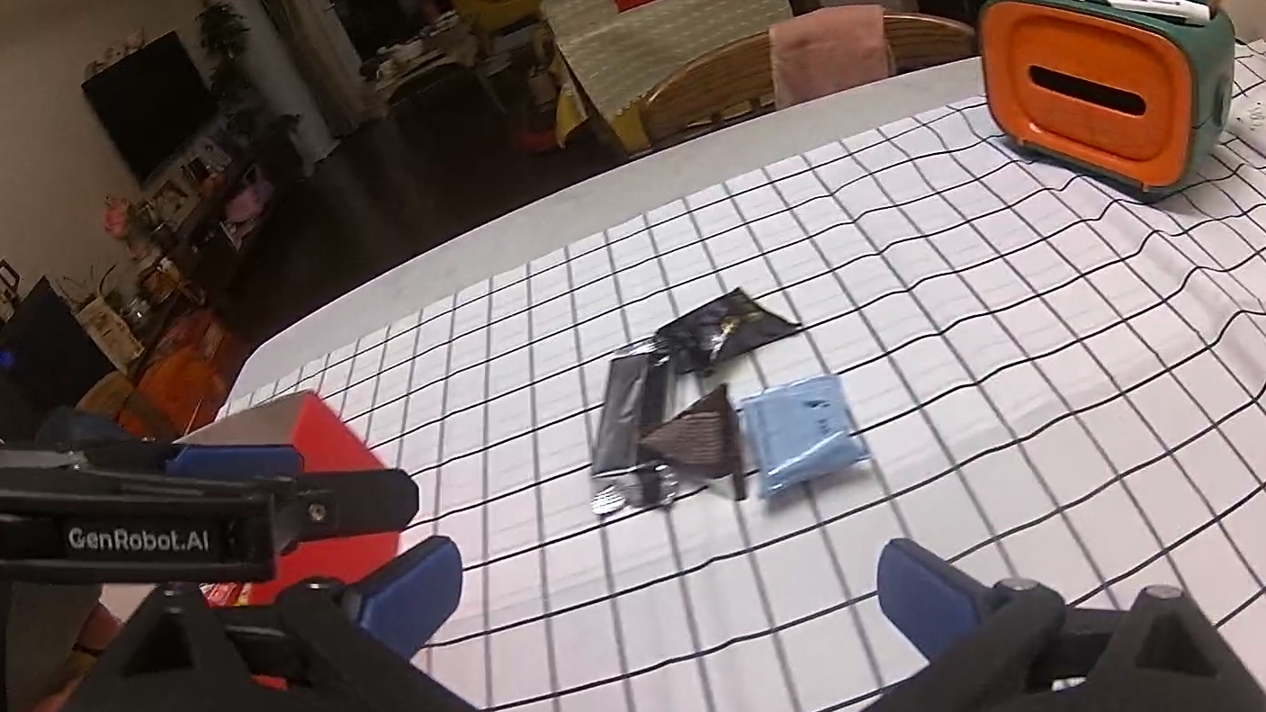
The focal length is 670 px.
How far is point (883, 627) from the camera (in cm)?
28.4
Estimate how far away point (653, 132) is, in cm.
79.0
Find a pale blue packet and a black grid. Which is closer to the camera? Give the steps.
Pale blue packet: at (799, 428), depth ≈ 35.2 cm
Black grid: at (1089, 403), depth ≈ 32.0 cm
Compare the depths: 32.0 < 35.2
Closer: black grid
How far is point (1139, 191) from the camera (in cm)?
40.8
